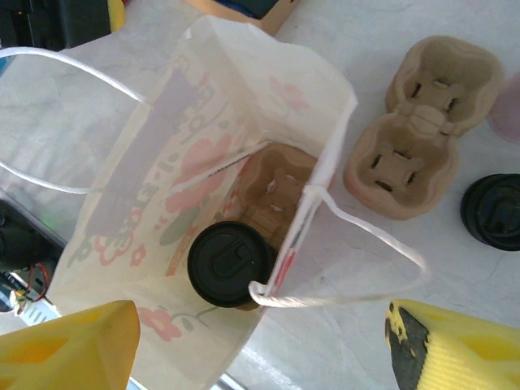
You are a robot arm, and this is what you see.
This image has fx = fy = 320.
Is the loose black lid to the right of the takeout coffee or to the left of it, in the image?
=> Right
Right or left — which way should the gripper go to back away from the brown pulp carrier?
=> Left
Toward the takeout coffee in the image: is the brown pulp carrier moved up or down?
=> Down
